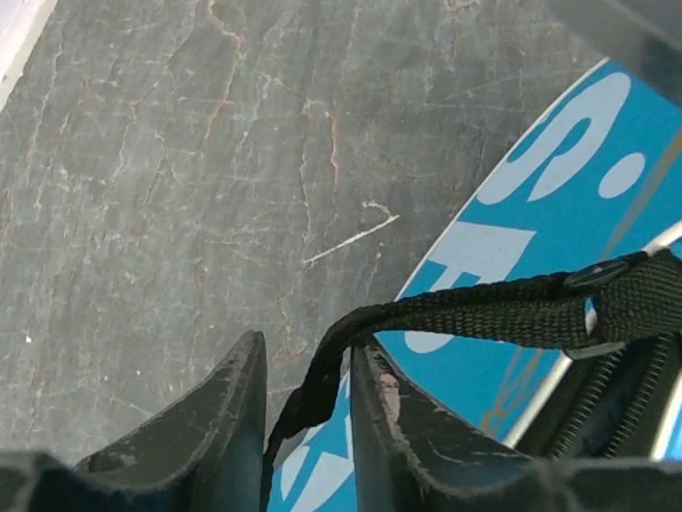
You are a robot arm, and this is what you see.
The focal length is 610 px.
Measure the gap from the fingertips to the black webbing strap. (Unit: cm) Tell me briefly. About 7.8 cm from the black webbing strap.
